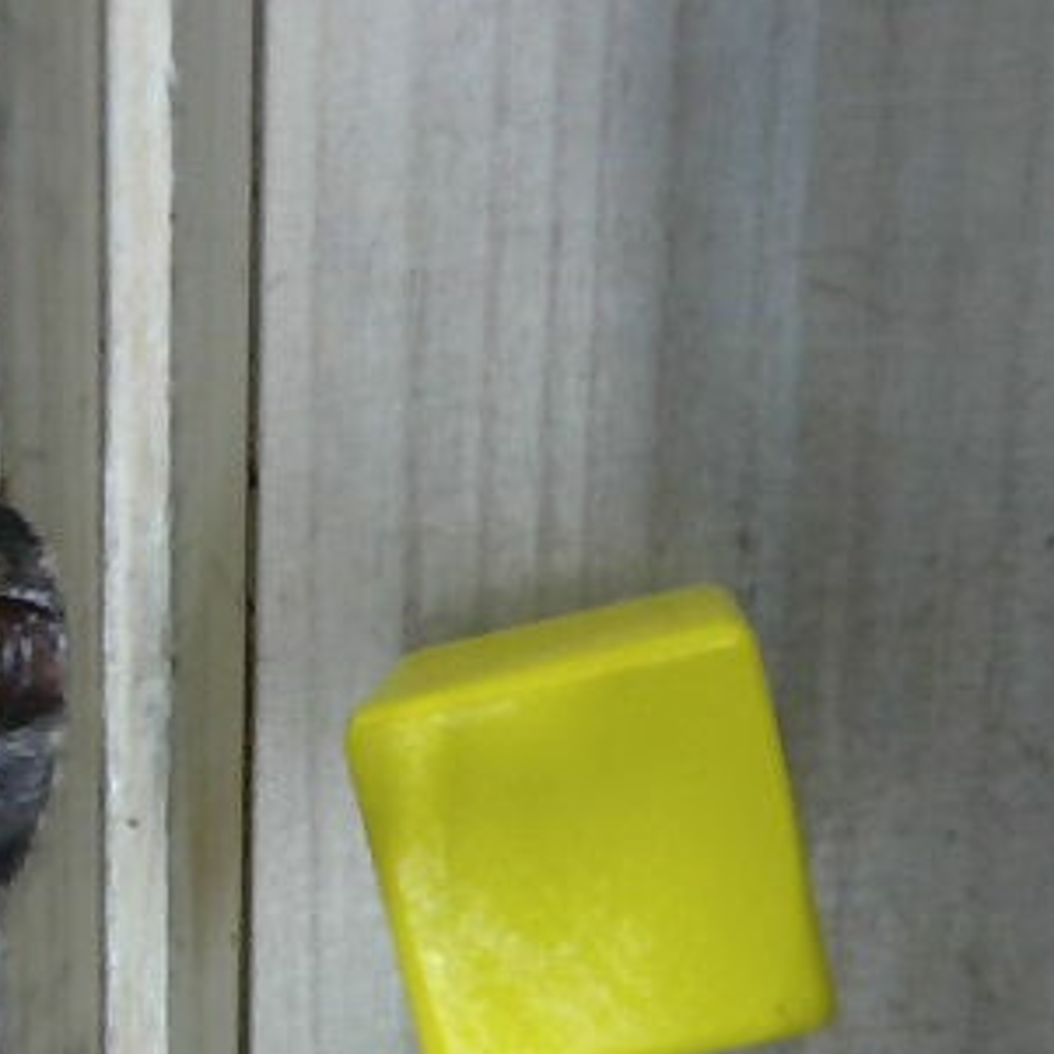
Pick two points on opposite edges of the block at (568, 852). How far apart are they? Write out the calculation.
Real size: about 4.8 cm
Endpoints: (383, 896), (792, 800)
Apparent size = sqrt((792 - 383)^2 + (896 - 800)^2) = 420 px
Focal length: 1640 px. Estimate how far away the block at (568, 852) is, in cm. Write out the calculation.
Depth = focal length * real size / apparent size = 1640 * 4.8 / 420 = 18.7 cm
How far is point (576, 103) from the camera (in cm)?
22.5
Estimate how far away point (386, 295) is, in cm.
23.0
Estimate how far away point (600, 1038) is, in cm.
19.1
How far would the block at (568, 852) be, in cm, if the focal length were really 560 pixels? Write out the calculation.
Depth = focal length * real size / apparent size = 560 * 4.8 / 420 = 6.4 cm
